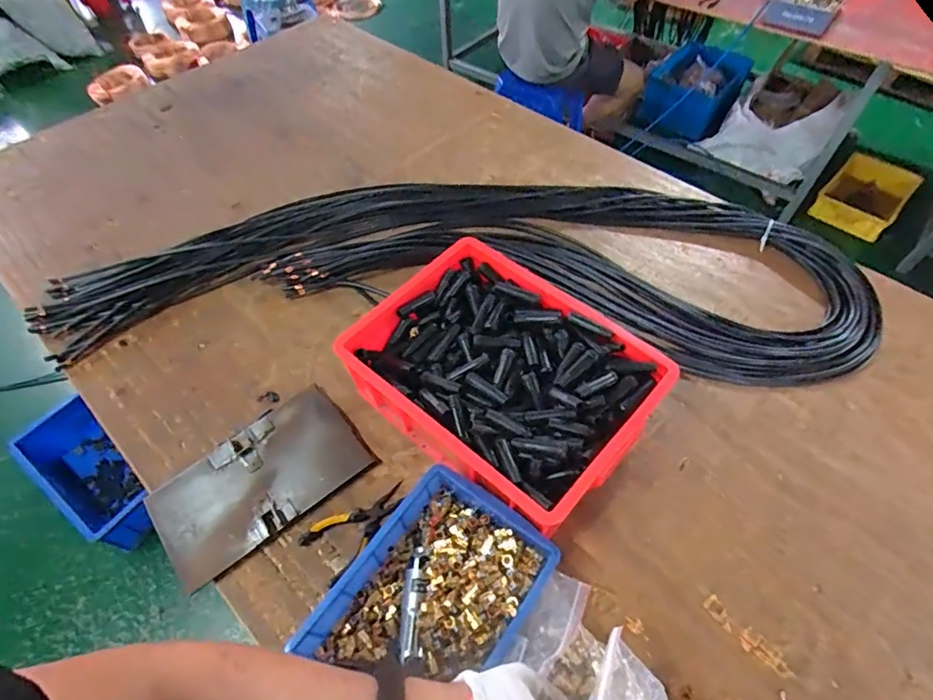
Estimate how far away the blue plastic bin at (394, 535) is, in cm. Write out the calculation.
Opposite edges: (446, 467), (295, 655)
Physical size ≈ 31.3 cm
Size in the image = sqrt((446 - 295)^2 + (655 - 467)^2) = 241 px
Focal length ≈ 490 px
Depth = focal length * physical size / size in the image = 490 * 31.3 / 241 = 63.6 cm
